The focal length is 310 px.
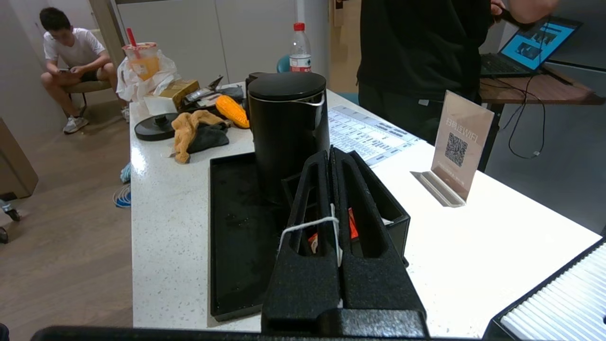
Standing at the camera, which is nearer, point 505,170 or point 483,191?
point 483,191

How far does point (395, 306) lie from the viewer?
0.230 ft

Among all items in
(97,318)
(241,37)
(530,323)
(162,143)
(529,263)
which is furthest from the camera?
(241,37)

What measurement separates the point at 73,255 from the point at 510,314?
2043 millimetres

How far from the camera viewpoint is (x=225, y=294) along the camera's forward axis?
376mm

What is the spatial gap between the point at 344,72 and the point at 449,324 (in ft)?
8.07

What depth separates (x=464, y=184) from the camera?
48.2 cm

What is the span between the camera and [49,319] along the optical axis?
52.08 inches

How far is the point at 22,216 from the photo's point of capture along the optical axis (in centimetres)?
198.3

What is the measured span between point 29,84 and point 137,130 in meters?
2.94

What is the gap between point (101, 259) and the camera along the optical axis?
1.59 metres

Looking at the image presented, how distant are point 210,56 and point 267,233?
177.4 centimetres

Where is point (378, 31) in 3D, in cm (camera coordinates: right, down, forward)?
(20.7, -39.0, 85.2)

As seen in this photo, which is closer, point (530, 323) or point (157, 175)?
point (530, 323)

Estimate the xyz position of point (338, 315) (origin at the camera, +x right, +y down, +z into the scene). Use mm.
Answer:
(7, 31, 65)

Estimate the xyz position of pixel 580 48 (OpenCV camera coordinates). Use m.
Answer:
(1.069, -0.472, 1.176)

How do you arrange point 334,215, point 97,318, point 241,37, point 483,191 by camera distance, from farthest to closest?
point 241,37
point 97,318
point 483,191
point 334,215

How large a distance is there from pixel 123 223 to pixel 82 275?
371 mm

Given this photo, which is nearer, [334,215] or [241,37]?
[334,215]

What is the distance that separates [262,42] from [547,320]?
2.12 m

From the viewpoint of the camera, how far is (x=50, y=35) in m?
2.59

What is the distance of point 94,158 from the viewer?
256.0 cm

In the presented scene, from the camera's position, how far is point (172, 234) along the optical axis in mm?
479
